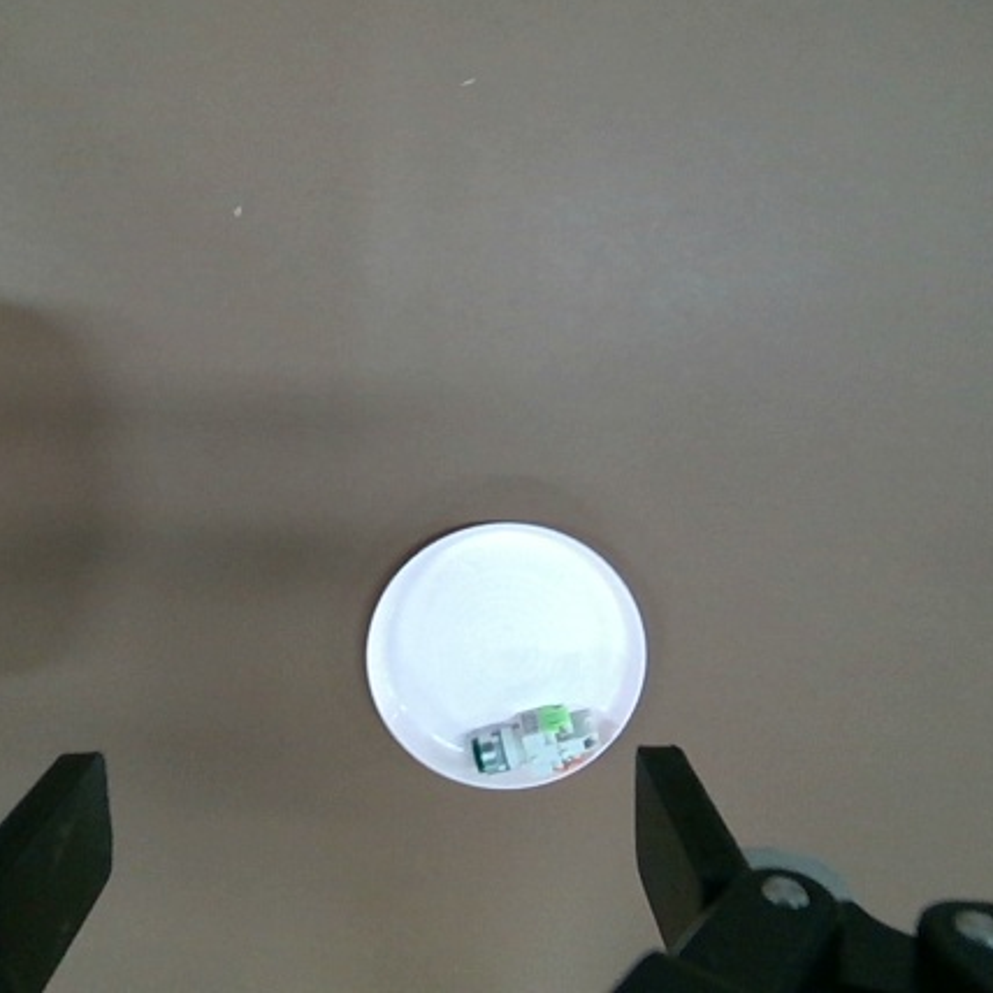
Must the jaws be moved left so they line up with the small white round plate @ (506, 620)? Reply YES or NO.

NO

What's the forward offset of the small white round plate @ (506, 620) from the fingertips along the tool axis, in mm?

approximately 429 millimetres

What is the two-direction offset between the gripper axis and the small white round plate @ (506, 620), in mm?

right 65 millimetres, down 112 millimetres

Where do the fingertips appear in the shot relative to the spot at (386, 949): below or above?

above

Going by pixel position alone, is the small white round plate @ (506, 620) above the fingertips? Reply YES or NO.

YES

